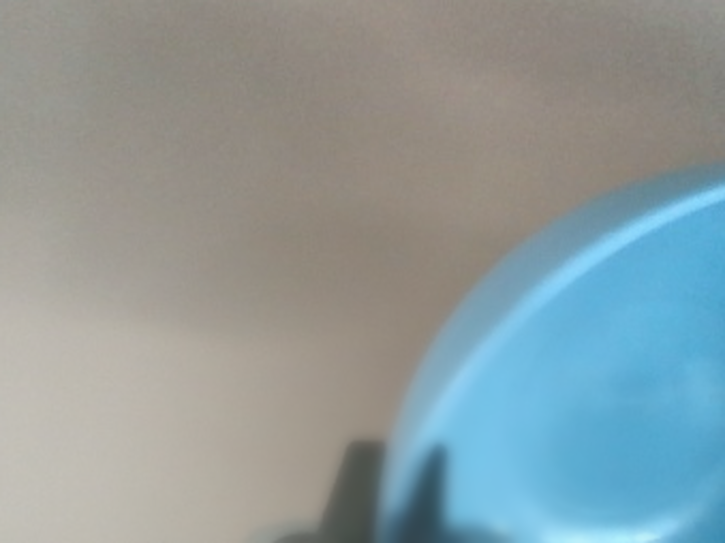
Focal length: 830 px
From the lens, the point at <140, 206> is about 34 cm away.
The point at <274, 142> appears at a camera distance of 33 cm.
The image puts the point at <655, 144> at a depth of 34 cm.
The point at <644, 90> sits 33 cm from the camera.
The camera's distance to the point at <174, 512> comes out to 41 cm.
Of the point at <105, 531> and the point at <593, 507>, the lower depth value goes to the point at <593, 507>.
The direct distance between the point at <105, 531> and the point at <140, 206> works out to 17 cm.
